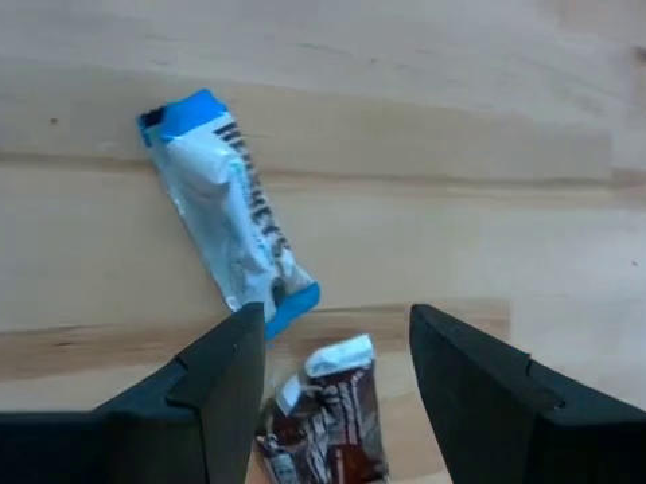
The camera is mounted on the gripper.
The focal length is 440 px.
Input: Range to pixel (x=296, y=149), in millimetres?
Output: approximately 169 millimetres
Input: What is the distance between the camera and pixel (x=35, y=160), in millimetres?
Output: approximately 134 millimetres
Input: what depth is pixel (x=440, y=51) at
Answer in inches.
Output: approximately 7.5 inches
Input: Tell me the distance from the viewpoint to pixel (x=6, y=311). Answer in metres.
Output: approximately 0.135 metres
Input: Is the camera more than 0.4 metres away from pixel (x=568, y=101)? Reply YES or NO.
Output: NO
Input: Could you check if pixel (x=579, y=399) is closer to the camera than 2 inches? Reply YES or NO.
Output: NO
